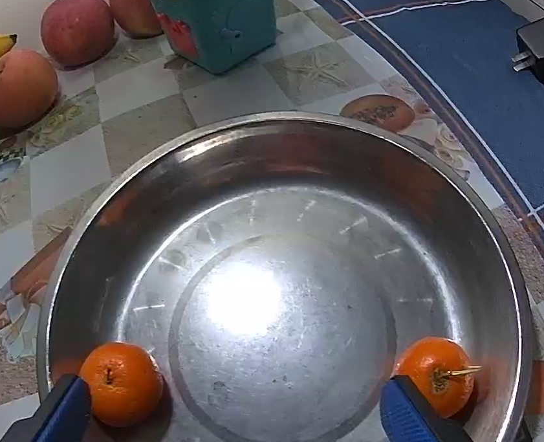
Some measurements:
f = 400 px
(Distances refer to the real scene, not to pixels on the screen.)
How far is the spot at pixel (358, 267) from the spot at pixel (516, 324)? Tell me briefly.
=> Estimated: 3.4in.
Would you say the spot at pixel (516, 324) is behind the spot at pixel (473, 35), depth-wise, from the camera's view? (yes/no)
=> No
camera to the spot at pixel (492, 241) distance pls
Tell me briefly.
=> 6.6in, roughly.
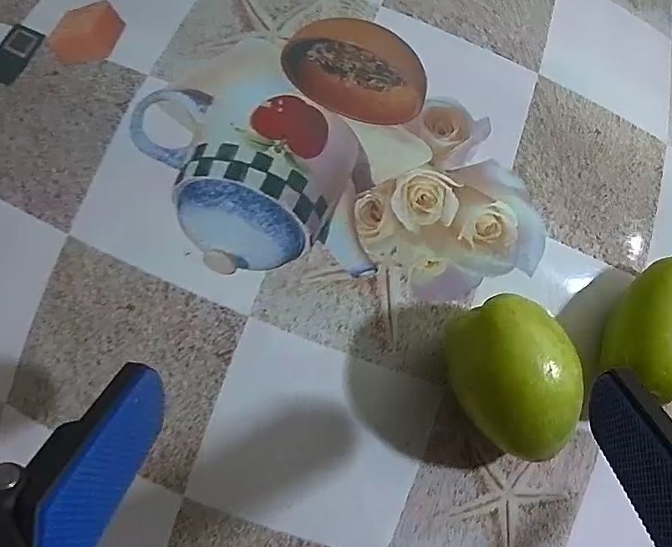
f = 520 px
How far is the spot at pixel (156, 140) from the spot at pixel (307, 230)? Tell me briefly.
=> Estimated: 2.3in.
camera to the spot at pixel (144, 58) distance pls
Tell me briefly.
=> 6.4in, roughly.
